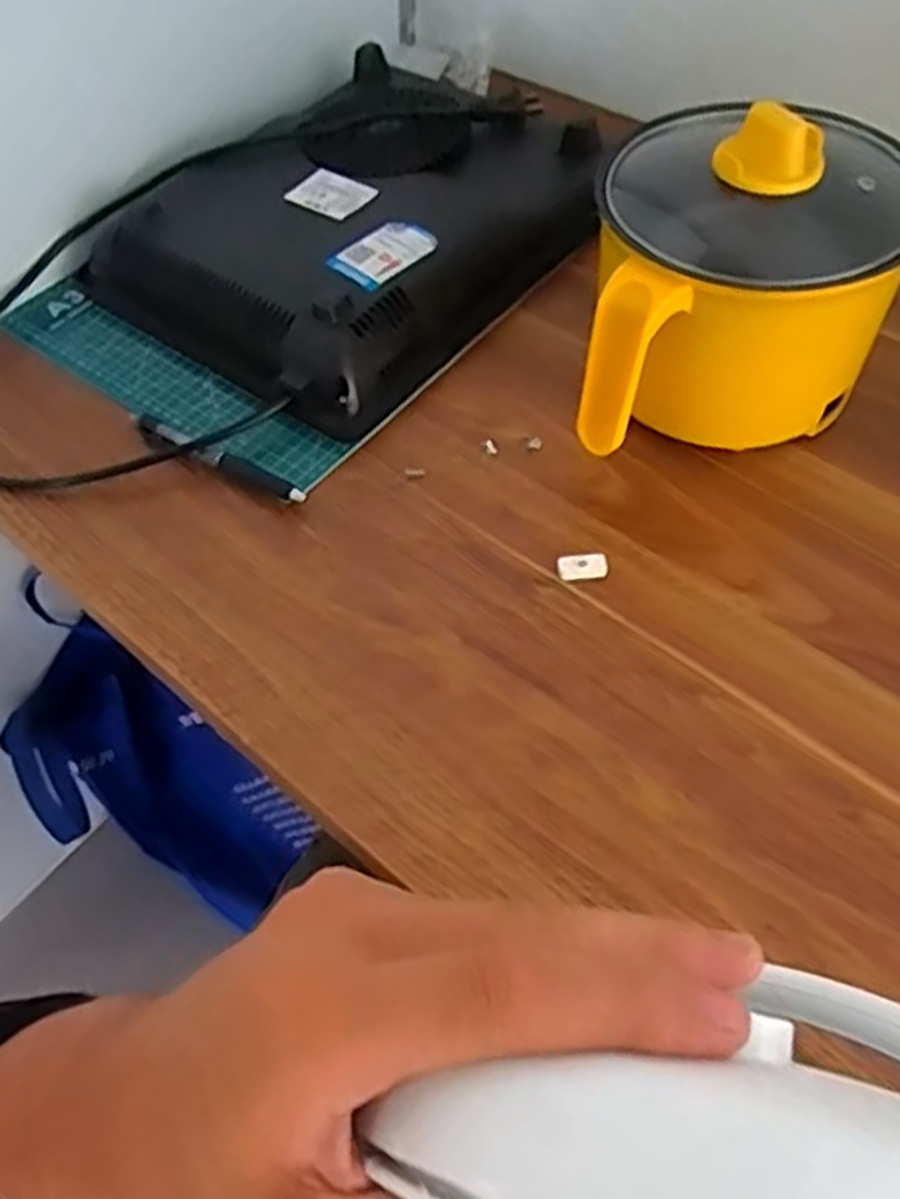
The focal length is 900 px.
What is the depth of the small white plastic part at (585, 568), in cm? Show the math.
Endpoints: (556, 570), (608, 566)
True size ~ 2.8 cm
Apparent size = sqrt((608 - 556)**2 + (570 - 566)**2) = 52 px
Depth = focal length * true size / apparent size = 900 * 2.8 / 52 = 48.5 cm
